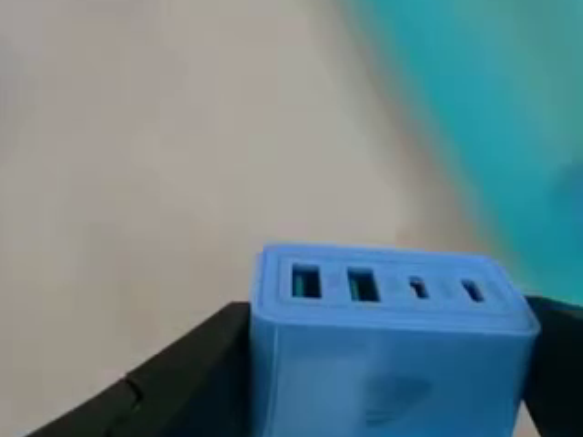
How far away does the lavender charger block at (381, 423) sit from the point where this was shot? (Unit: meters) 0.091 meters
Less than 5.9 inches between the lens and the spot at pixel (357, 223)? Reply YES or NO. NO
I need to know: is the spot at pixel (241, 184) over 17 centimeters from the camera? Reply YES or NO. YES
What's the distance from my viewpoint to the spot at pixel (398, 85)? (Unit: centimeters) 27.6 centimeters
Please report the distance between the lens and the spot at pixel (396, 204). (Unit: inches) 10.8 inches
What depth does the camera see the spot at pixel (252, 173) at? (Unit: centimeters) 25.5 centimeters
